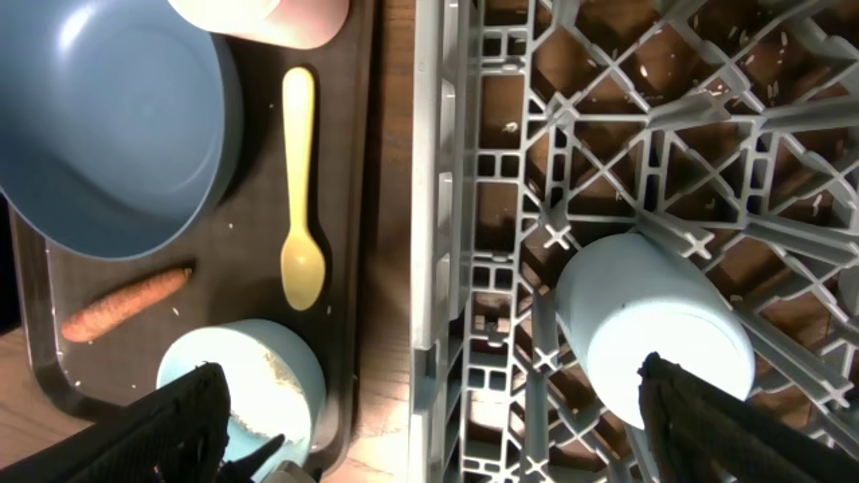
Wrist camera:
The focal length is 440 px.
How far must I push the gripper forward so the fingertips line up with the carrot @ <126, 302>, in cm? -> 20.2 centimetres forward.
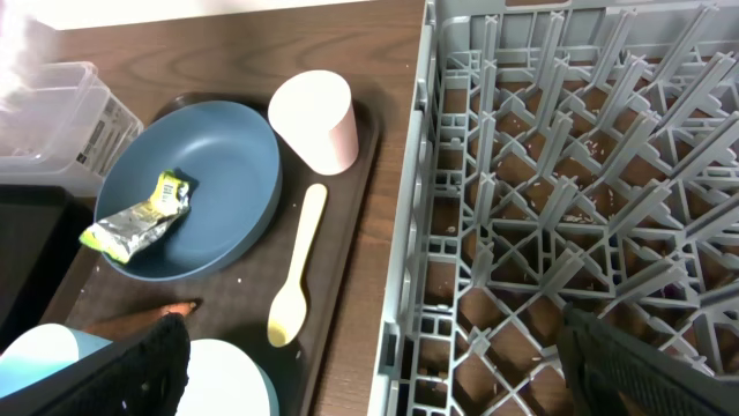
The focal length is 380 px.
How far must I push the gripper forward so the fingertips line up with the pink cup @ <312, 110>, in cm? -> 28.1 centimetres forward.
